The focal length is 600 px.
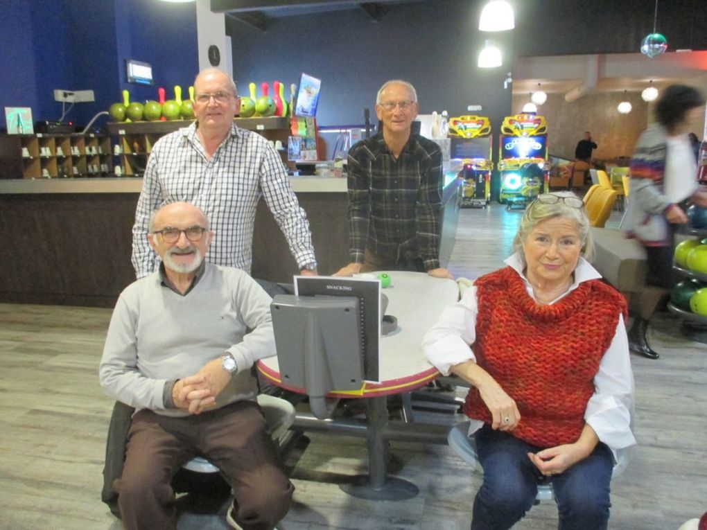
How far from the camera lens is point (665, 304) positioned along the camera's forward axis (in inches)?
196

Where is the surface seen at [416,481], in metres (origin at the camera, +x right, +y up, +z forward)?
(0.27, -0.92, 2.56)

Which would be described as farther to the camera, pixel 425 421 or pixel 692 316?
pixel 692 316

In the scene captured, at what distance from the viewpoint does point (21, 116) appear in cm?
705

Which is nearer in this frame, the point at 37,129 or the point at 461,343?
the point at 461,343

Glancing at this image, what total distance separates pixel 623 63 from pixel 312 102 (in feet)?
38.6

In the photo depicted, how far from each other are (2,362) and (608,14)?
11.6 meters

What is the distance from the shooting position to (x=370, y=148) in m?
3.02

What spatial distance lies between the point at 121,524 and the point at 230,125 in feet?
5.41

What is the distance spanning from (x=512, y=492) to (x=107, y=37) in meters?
8.97

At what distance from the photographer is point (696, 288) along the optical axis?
4.28 m

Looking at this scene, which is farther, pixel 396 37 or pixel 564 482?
pixel 396 37

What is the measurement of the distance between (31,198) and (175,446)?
4.13 m

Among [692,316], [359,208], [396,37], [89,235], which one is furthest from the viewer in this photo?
[396,37]

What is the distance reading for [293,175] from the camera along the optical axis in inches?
198

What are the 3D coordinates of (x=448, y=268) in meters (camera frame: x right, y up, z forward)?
(1.02, -0.04, 6.43)

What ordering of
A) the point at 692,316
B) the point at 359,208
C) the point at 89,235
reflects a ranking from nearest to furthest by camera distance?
the point at 359,208
the point at 692,316
the point at 89,235

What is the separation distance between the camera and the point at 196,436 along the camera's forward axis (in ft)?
6.40

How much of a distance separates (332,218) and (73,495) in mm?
2720

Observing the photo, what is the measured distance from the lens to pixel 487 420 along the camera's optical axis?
1.79 m

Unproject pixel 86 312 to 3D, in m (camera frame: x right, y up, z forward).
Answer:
(-2.29, -0.40, 5.16)

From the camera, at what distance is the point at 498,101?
12617 mm

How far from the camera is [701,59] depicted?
14.5 metres
